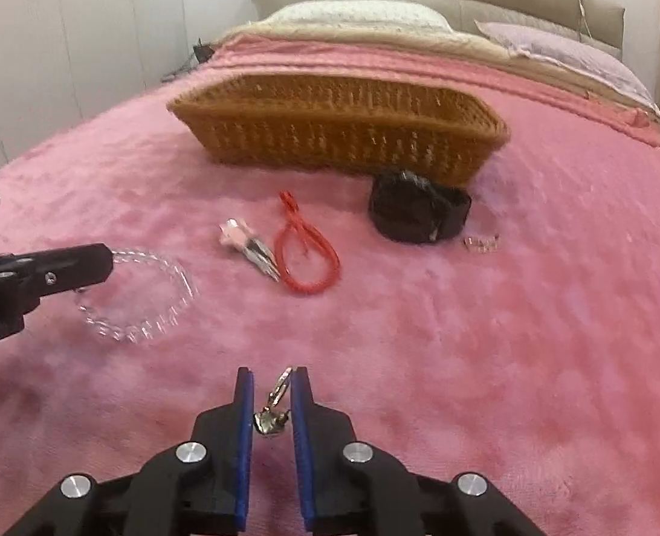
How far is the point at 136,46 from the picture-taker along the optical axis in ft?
4.454

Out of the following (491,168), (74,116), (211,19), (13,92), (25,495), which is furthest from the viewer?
(211,19)

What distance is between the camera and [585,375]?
147 mm

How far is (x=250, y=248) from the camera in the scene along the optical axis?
21.1 centimetres

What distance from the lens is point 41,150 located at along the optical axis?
0.419 m

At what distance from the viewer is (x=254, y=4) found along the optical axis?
161.4cm

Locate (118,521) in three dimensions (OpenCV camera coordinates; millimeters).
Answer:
(-39, 49, 50)

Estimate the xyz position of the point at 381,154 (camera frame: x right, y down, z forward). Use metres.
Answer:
(0.041, -0.087, 0.279)

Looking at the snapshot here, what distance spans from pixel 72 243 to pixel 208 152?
0.149 metres

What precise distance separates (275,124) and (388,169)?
0.314 ft

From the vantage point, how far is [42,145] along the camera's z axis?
1.445 ft

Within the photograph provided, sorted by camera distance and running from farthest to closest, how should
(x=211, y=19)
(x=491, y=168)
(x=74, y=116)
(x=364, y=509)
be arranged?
1. (x=211, y=19)
2. (x=74, y=116)
3. (x=491, y=168)
4. (x=364, y=509)

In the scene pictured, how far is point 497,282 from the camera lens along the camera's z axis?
0.199 m

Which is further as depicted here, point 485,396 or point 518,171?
point 518,171

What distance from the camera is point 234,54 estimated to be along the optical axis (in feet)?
3.395

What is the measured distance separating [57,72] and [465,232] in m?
1.466

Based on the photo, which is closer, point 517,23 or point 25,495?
point 25,495

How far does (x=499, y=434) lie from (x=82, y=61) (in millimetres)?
1641

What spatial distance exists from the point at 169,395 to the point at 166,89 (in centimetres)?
78.2

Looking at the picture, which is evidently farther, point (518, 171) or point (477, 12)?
point (477, 12)

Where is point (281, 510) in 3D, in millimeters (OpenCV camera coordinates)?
(-13, 78, 101)

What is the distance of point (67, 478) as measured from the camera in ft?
0.170

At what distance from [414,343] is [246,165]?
0.224m
